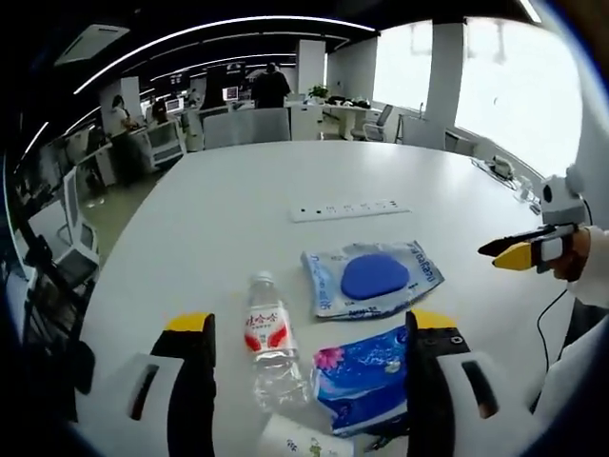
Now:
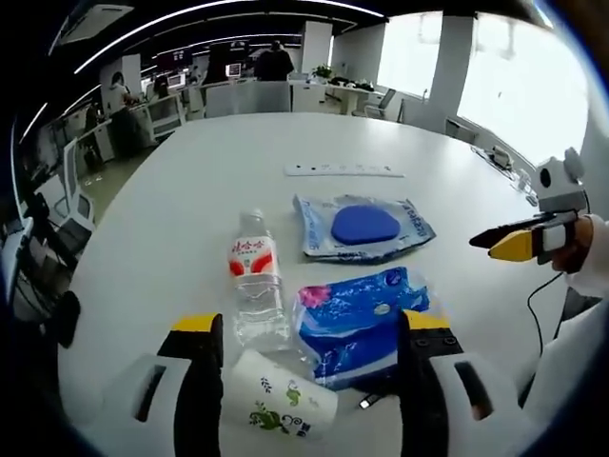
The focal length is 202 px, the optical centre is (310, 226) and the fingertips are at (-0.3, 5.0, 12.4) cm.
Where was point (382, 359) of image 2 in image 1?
[392, 409]
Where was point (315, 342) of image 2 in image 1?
[332, 403]
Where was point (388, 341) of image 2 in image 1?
[399, 394]
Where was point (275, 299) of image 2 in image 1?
[293, 371]
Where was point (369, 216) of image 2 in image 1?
[378, 266]
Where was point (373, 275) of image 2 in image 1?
[384, 333]
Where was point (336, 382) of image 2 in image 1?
[352, 431]
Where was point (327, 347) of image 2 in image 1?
[343, 404]
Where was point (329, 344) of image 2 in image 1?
[345, 403]
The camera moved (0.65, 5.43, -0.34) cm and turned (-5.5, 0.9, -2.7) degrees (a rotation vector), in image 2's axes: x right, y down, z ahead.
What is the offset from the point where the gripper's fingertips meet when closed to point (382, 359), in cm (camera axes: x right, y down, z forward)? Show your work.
Match in image 1: (392, 409)
Lens distortion: too large to triangulate
Depth by eye ≈ 14.9 cm
Right of the camera ≈ 6.7 cm
Down from the camera ≈ 12.4 cm
Offset = (right, down, depth) − fingertips = (6.7, 12.4, 14.9) − (-0.3, 5.0, 12.4) = (7.0, 7.4, 2.5) cm
Between the fingers? no
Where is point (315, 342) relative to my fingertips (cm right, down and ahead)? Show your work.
Match in image 1: (332, 403)
Lens distortion: too large to triangulate
Depth by eye ≈ 15.3 cm
Right of the camera ≈ 0.5 cm
Down from the camera ≈ 10.0 cm
Offset = (right, down, depth) − fingertips = (0.5, 10.0, 15.3) − (-0.3, 5.0, 12.4) = (0.8, 5.0, 2.9) cm
Between the fingers? no
